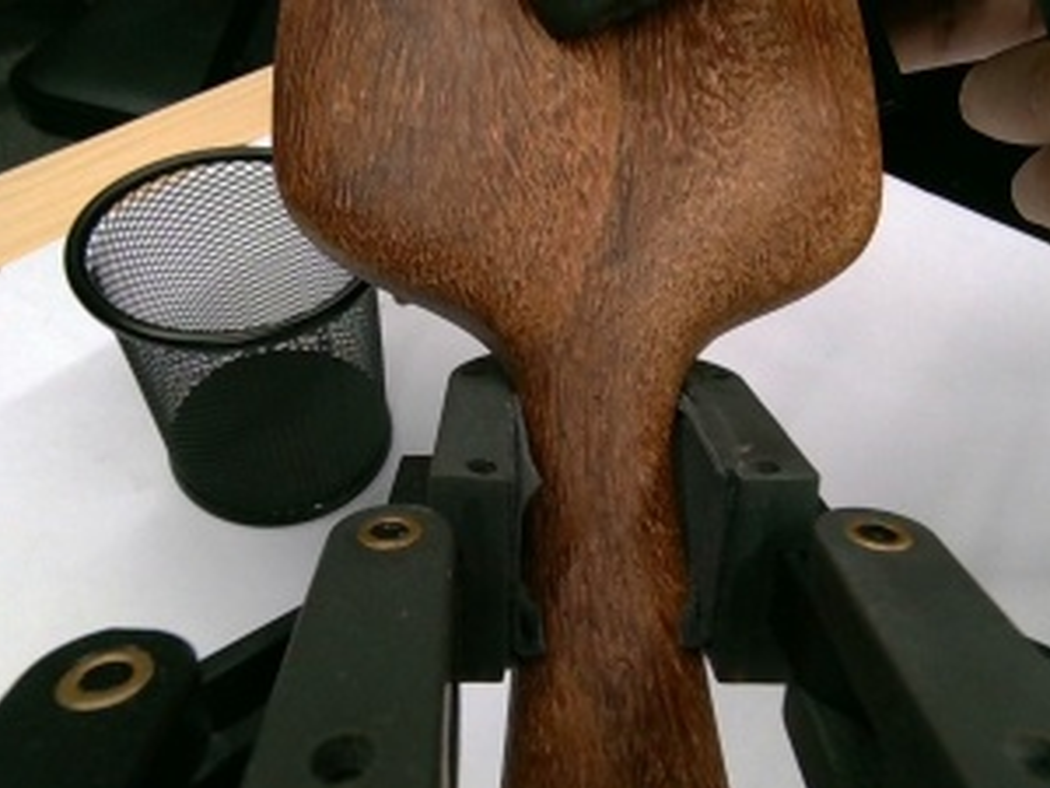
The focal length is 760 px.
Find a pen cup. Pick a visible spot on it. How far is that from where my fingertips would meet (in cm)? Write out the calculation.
Where the fingertips would meet: pixel (604, 471), depth: about 11.4 cm
Pen cup: pixel (225, 288), depth: about 26.8 cm
Ahead = object depth - fingertip depth = 26.8 - 11.4 = 15.4 cm
Right of the fingertips: about -12.1 cm
Down from the fingertips: about -5.4 cm
Total distance = sqrt(ahead^2 + right^2 + down^2) = sqrt(15.4^2 + (-12.1)^2 + (-5.4)^2) = 20.3 cm
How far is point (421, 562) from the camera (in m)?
0.07
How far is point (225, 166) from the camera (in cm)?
24.4
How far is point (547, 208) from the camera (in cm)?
9.9
